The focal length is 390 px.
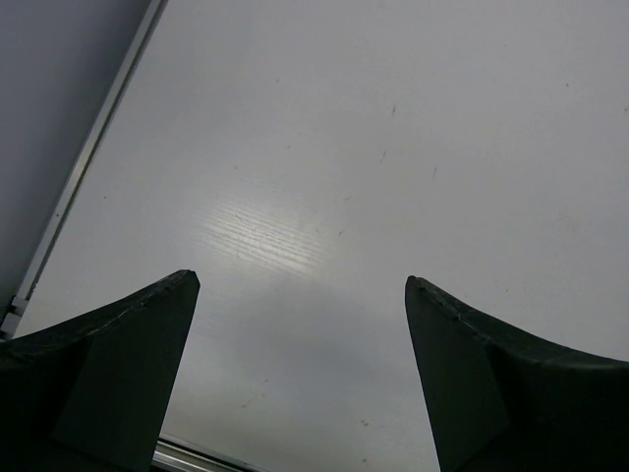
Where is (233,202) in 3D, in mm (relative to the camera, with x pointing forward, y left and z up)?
(438, 92, 43)

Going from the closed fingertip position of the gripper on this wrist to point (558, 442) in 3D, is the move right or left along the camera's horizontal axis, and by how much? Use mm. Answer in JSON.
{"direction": "right", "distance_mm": 45}

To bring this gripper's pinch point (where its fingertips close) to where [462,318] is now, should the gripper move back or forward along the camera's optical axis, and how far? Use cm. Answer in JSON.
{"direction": "back", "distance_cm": 5.1}

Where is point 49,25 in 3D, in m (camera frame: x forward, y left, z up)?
(0.386, 0.268, 0.217)

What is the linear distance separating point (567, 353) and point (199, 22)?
1.675 ft

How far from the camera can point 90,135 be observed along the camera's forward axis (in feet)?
1.433

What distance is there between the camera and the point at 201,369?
1.374ft

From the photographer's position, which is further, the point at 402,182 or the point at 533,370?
the point at 402,182

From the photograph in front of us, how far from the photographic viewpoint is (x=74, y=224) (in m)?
0.425

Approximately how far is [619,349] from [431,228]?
264 millimetres

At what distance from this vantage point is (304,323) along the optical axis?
16.93 inches

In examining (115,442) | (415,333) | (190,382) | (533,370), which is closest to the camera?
(533,370)

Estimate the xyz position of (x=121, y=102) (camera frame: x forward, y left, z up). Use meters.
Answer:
(0.443, 0.223, 0.158)

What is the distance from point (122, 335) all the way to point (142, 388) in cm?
2.1

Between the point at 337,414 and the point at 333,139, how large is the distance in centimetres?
31.1

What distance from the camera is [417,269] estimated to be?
444mm

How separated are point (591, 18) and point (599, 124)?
140mm

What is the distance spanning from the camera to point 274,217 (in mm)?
439

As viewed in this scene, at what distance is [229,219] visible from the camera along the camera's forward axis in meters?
0.436

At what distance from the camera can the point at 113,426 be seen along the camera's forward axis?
0.091 meters

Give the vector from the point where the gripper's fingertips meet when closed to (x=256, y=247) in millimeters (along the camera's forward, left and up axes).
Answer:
(285, 60, 8)

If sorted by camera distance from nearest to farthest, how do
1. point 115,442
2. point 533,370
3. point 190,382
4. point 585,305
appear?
point 533,370 → point 115,442 → point 190,382 → point 585,305

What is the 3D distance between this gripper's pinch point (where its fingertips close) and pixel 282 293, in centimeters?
28.7

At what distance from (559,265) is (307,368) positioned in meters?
0.321

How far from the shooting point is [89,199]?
0.428 m

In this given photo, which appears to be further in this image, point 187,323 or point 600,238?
point 600,238

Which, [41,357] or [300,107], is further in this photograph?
[300,107]
